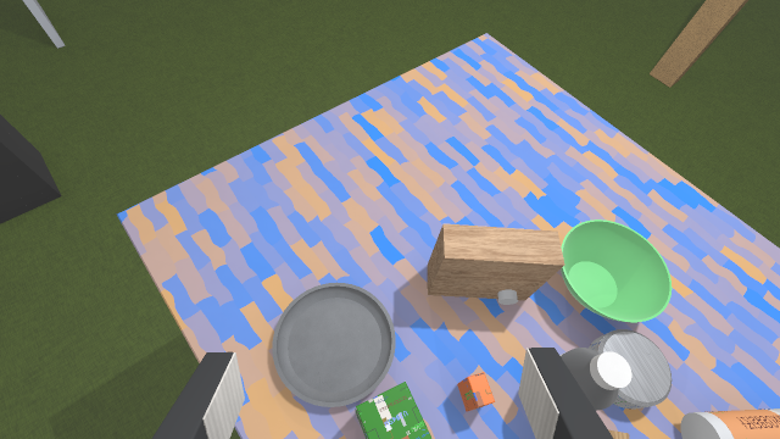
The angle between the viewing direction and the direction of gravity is 31 deg.
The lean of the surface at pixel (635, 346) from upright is 90 deg.
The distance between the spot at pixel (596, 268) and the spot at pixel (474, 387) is 0.264m.
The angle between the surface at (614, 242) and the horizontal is 60 deg.
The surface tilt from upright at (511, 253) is 90 deg.
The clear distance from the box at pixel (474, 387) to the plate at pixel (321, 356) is 0.079m.
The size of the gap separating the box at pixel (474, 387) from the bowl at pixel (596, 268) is 0.149m.
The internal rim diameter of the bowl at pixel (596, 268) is 0.132m.
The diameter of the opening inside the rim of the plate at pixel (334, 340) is 0.132m.
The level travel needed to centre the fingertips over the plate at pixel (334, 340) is 0.097m.
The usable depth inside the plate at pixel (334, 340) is 0.011m.
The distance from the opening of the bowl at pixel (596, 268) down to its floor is 0.055m.
